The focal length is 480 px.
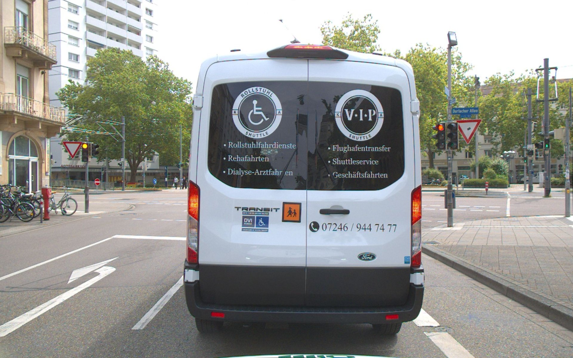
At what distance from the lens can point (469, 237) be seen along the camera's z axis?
1132 centimetres

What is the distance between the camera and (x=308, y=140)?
3.78 meters

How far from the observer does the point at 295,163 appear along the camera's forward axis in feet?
12.4

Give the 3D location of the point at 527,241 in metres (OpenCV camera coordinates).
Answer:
(5.04, 1.33, 10.29)

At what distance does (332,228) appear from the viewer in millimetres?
3752

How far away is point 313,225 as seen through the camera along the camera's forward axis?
3775mm

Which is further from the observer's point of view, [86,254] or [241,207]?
[86,254]

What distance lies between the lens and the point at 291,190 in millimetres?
3793

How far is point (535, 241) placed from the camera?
33.5 ft

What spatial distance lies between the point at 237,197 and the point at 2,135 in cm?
2611

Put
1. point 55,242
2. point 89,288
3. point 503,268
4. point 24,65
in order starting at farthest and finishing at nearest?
point 24,65
point 55,242
point 503,268
point 89,288

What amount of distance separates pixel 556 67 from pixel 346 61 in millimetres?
28249

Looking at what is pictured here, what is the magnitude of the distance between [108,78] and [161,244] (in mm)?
70125

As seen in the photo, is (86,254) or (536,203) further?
(536,203)

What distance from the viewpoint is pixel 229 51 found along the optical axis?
12.8ft

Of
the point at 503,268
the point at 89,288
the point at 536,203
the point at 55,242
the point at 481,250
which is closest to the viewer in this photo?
the point at 89,288

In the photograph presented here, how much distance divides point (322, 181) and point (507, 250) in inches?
269

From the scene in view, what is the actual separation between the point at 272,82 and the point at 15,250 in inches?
389

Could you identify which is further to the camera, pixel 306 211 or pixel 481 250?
pixel 481 250

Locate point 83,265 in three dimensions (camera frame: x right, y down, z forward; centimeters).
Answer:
(-386, 157, 895)

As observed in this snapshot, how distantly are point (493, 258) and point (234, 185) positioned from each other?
6303 mm

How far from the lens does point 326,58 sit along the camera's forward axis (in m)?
3.85

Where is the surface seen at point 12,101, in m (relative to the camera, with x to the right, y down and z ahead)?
(-15.24, -3.88, 26.33)
